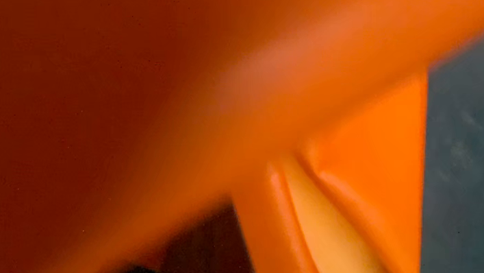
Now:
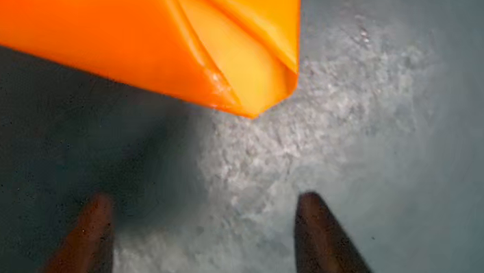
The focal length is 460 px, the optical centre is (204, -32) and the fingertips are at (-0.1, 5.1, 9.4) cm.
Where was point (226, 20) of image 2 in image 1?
[336, 212]
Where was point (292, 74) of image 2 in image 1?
out of view
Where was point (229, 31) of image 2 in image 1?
[337, 224]
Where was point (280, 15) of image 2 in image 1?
[398, 217]
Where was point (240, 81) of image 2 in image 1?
out of view
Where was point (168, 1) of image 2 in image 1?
[281, 188]
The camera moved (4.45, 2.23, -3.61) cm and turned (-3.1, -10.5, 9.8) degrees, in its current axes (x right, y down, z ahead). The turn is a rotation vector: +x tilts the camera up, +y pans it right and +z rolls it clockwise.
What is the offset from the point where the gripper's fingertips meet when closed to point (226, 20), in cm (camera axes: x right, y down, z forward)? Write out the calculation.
Same point in image 1: (336, 212)
Lens distortion: small
Corrected for the turn = (336, 212) rotated by (3.1, 10.5, -9.8) degrees = (469, 165)
Parallax in x = 469 - 226 = 243 px
Pixels from centre = 469 - 204 = 265 px
Depth = (focal length * move right - pixels from centre * move ahead) / parallax = (460 * 4.45 - 265 * (-3.61)) / 243 = (2047 - (-956.65)) / 243 = 3003.65 / 243 = 12.4 cm
Right of the camera = (x - centre x) * depth / focal length = (226 - 204) * 12.4 / 460 = 0.6 cm
Down from the camera = (y - centre y) * depth / focal length = (20 - (-32)) * 12.4 / 460 = 1.4 cm
Offset = (right, down, depth) - fingertips = (0.6, 1.4, 12.4) - (-0.1, 5.1, 9.4) = (0.7, -3.7, 3.0) cm
Between the fingers? no
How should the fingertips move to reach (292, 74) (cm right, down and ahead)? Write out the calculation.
Same point in image 1: out of view, so can't triangulate
Depth by eye ~ 12.8 cm
Right of the camera ~ 2.4 cm
Down from the camera ~ 2.8 cm
Offset = (right, down, depth) - fingertips = (2.4, 2.8, 12.8) - (-0.1, 5.1, 9.4) = (2.5, -2.3, 3.4) cm
Between the fingers? no
